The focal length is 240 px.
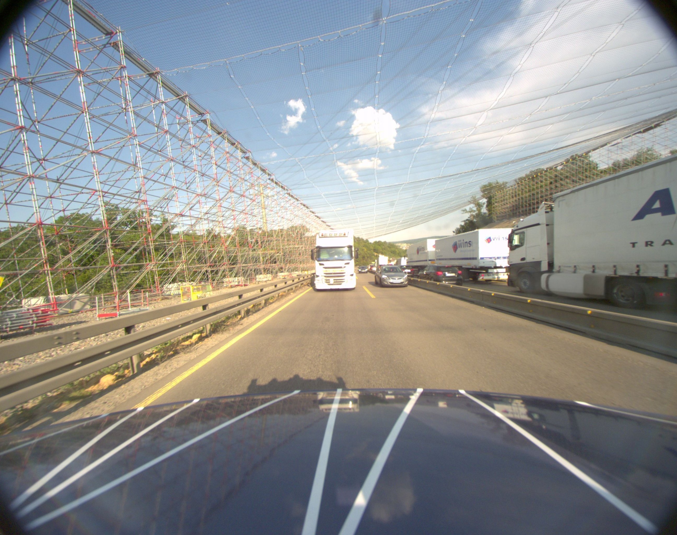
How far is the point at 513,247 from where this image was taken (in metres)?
11.5

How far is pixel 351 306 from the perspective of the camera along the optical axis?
31.9ft

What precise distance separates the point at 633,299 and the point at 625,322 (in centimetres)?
155

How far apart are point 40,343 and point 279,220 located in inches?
1617

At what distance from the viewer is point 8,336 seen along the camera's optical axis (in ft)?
21.7

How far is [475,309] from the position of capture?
8.32m

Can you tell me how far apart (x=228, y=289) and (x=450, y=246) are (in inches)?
779

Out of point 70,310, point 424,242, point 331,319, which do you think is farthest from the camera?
point 424,242

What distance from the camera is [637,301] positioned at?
6686 millimetres

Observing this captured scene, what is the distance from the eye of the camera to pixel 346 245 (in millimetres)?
14994

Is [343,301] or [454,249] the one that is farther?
[454,249]

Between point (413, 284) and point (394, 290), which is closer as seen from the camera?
point (394, 290)

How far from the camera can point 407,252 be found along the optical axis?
3328 cm

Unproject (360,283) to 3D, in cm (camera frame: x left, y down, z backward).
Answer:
(-181, 116, -2079)

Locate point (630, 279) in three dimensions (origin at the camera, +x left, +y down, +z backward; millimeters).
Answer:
(-8310, 257, -6795)

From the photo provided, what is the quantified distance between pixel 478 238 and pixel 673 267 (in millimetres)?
9572

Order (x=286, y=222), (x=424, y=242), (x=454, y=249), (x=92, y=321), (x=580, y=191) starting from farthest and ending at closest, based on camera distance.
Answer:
(x=286, y=222) > (x=424, y=242) > (x=454, y=249) > (x=92, y=321) > (x=580, y=191)

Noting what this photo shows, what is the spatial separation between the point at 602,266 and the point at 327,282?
1112cm

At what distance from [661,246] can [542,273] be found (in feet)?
12.4

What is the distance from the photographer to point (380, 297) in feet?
39.6

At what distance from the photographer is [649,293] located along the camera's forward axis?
6.42 m

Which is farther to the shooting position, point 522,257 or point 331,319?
point 522,257

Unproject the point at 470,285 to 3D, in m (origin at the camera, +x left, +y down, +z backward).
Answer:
(-8.79, 1.05, -16.05)
